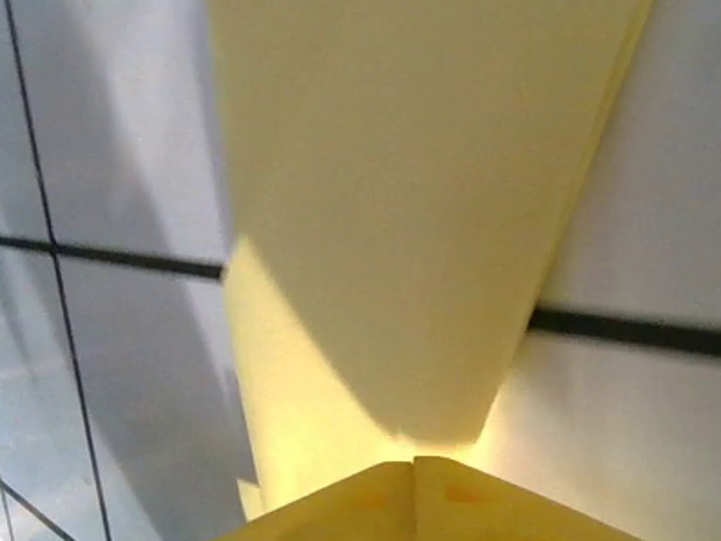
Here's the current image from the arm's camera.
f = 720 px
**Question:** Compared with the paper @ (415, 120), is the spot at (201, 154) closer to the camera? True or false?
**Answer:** false

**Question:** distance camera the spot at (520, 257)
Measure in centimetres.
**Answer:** It's roughly 7.7 cm from the lens.

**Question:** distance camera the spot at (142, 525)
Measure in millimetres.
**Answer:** Roughly 196 mm.

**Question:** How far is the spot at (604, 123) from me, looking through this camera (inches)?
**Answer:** 2.9 in.

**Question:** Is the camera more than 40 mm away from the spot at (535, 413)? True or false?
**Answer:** true

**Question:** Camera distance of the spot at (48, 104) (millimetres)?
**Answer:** It's about 180 mm away.

